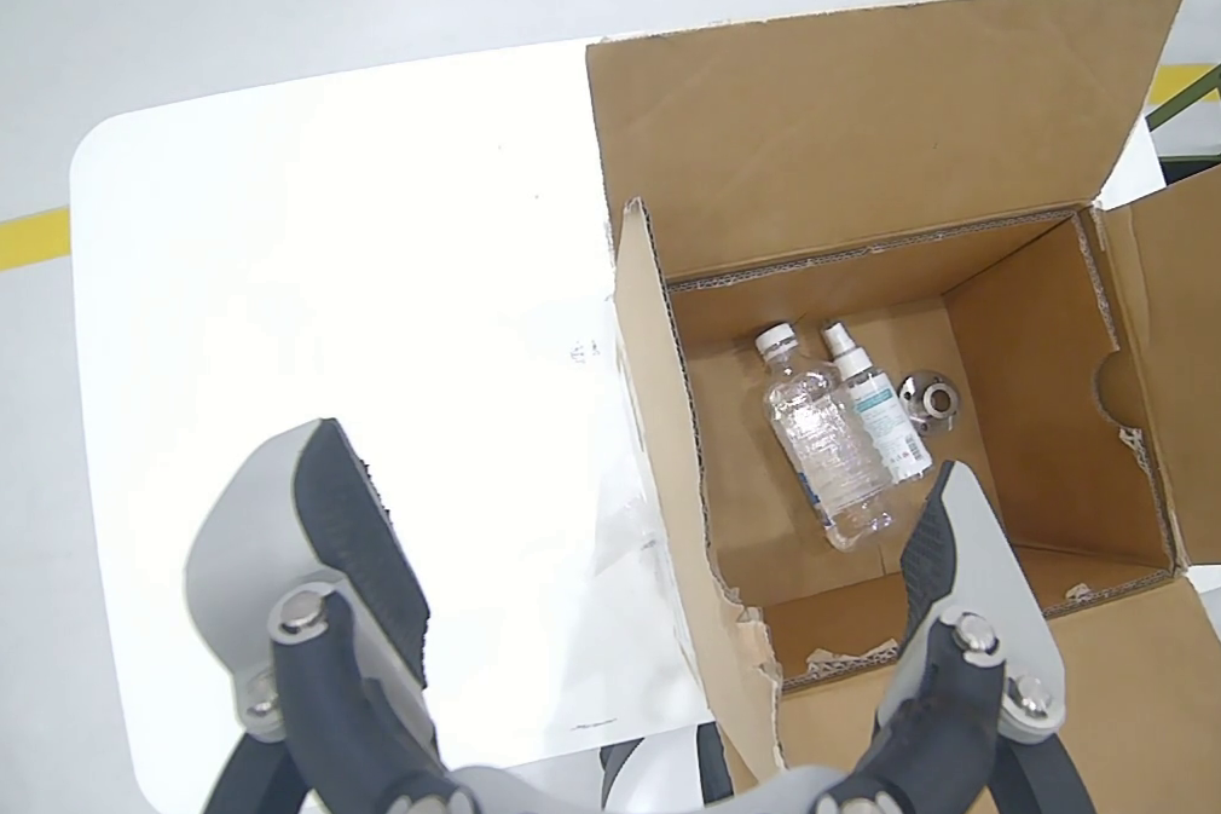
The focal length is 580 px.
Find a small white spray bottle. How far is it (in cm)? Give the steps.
Position in the image: (873, 398)
Edges: (835, 323), (917, 480)
Apparent size = sqrt((917 - 835)^2 + (480 - 323)^2) = 177 px
Actual size ≈ 13.9 cm
Distance from the camera = focal length * actual size / apparent size = 580 * 13.9 / 177 = 45.5 cm
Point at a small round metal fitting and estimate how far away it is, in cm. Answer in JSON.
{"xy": [930, 398], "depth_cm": 48.6}
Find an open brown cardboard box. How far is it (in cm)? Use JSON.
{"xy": [1048, 425], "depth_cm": 41.6}
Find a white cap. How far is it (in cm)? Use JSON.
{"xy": [777, 340], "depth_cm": 44.8}
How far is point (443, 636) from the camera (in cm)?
45.4
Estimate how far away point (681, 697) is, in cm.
46.4
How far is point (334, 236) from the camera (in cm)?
47.4
